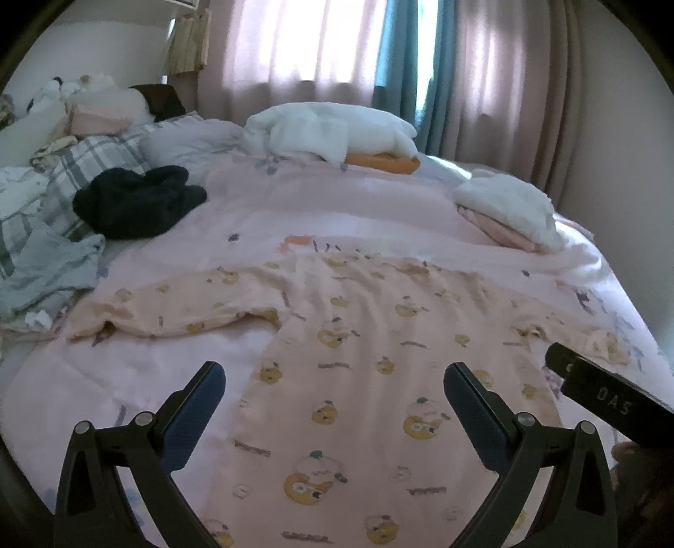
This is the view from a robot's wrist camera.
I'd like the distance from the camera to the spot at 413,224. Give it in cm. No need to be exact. 54
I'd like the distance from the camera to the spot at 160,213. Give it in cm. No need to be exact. 42
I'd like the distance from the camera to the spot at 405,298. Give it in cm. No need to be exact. 34
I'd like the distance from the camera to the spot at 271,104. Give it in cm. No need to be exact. 107
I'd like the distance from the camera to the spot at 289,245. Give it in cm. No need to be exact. 43
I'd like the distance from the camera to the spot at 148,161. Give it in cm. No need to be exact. 58
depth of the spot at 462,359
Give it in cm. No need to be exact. 26
